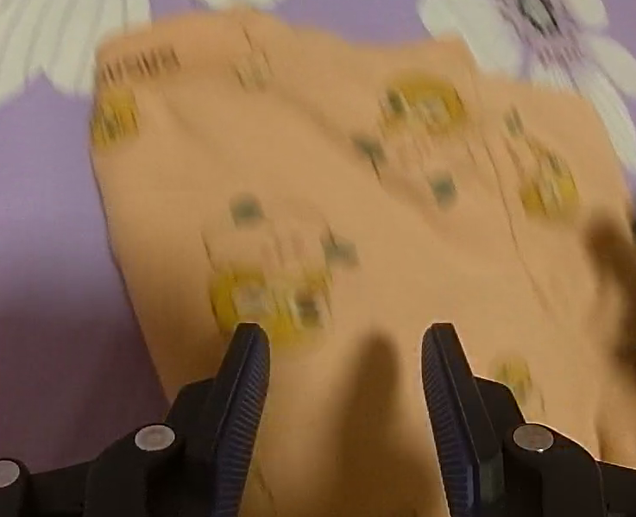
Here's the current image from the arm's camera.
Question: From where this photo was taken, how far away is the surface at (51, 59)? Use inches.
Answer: 7.0

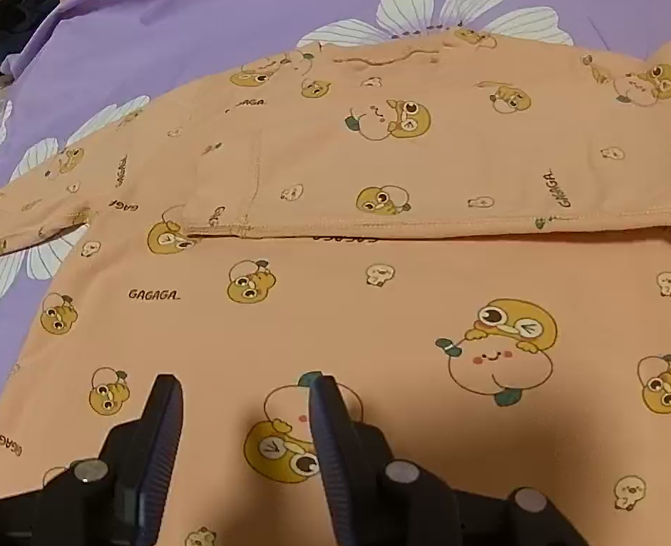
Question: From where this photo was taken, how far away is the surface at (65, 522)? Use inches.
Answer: 2.2

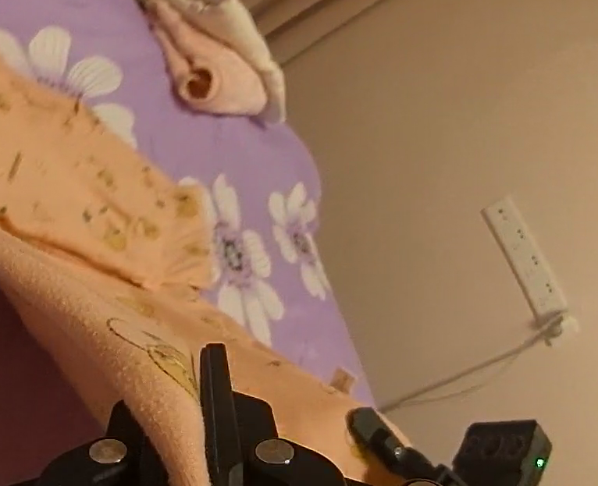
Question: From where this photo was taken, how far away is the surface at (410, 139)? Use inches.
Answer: 57.0

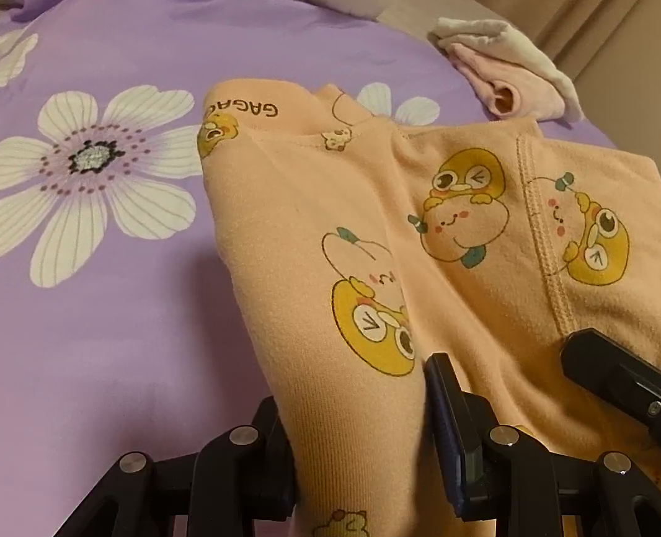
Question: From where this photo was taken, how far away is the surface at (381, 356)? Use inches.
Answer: 3.6

